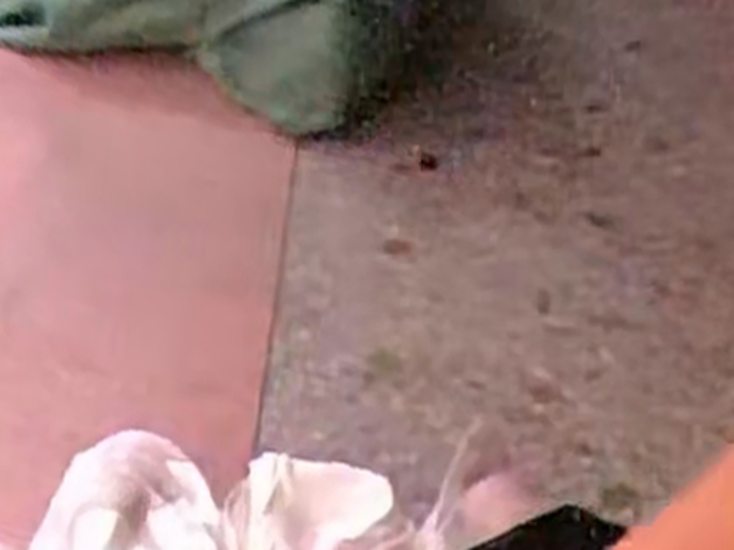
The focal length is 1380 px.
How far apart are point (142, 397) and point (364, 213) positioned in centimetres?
31.3

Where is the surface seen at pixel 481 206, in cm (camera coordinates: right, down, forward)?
(12.0, -7.2, 147.5)

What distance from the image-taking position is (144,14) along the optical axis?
155.8 cm

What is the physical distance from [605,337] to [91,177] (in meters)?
0.578

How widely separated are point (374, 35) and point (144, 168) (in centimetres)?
29.5

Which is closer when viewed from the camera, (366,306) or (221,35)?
(366,306)

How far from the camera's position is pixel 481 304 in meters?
1.357

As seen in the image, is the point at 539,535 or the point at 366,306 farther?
the point at 366,306

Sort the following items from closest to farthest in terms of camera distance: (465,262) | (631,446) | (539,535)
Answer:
(539,535) < (631,446) < (465,262)

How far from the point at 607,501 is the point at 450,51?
1.946 feet

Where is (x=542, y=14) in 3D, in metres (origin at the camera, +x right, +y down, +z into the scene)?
(0.192, -0.286, 1.525)

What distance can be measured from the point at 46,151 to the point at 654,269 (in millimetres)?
672

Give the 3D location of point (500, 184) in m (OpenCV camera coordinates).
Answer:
(0.143, -0.098, 1.502)

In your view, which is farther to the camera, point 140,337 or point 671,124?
point 671,124

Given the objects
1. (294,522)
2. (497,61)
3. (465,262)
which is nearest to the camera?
(294,522)

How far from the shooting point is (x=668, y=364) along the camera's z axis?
1.364 metres

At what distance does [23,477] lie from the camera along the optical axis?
3.798 ft

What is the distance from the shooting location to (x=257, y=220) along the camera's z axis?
4.692ft

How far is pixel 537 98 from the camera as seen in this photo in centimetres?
161.4

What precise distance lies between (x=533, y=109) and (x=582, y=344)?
0.360m

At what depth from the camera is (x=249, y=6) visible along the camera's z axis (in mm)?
1510

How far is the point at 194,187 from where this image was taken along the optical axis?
1484 mm

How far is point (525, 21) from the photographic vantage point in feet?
5.005
